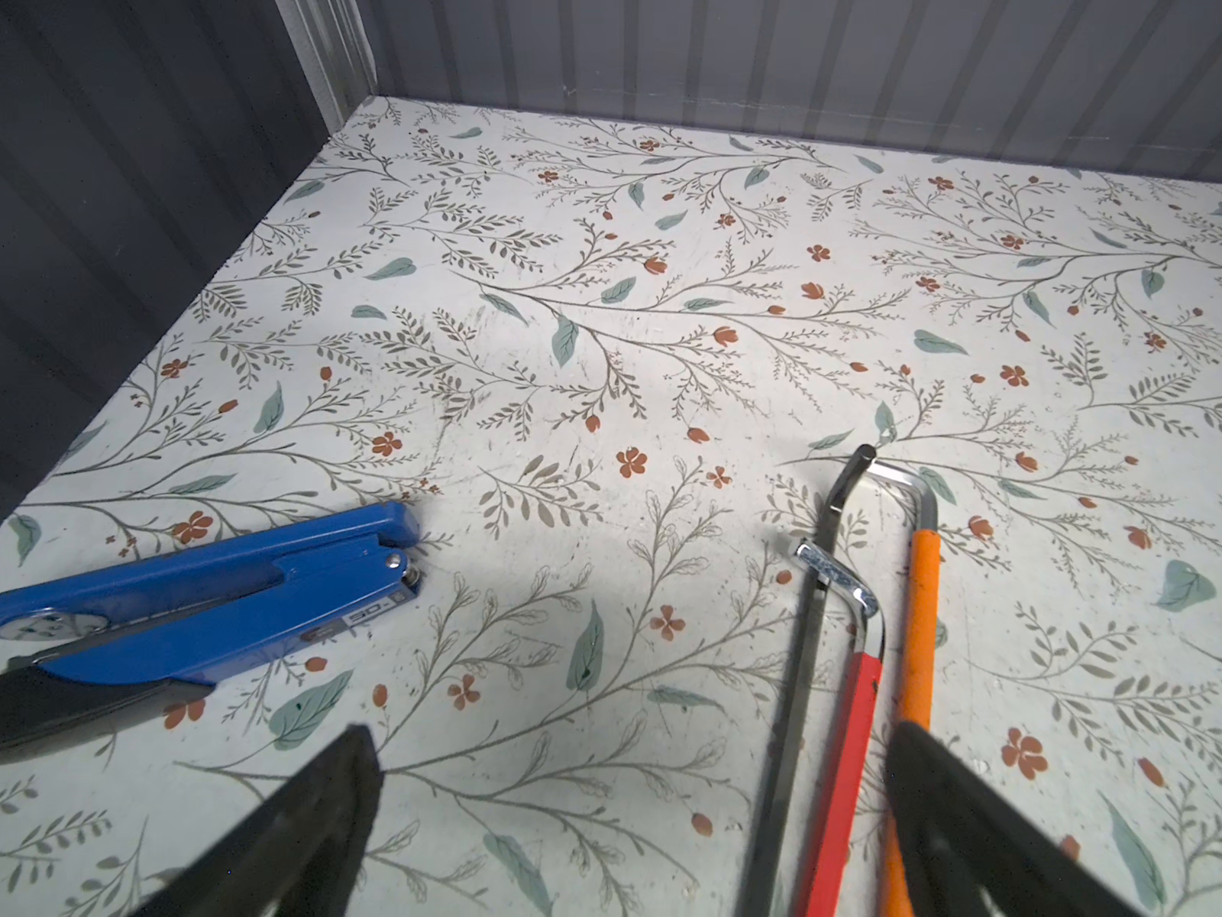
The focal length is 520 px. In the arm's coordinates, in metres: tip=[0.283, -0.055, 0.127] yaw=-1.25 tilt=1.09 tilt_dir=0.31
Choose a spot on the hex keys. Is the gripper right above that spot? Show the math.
Hex keys: at (856, 740)
Going straight down, the gripper lands at: (620, 806)
Gap right in the image ≈ 0.089 m
Gap up in the image ≈ 0.019 m
Image right, in the arm's axes = (cos(yaw), sin(yaw)) = (cos(-1.25), sin(-1.25)) = (0.315, -0.949)
Image up, in the arm's axes = (-sin(yaw), cos(yaw)) = (0.949, 0.315)
Move = gap right × image right + gap up × image up = 0.089 × (0.315, -0.949) + 0.019 × (0.949, 0.315) = (0.046, -0.078) m
Target = tip + move = (0.283, -0.055) + (0.046, -0.078) = (0.329, -0.133) m
Length of the move = √(0.046² + (-0.078)²) = 0.091 m
Lined up (within 0.02 m)? 0.091 ≥ 0.02, so no
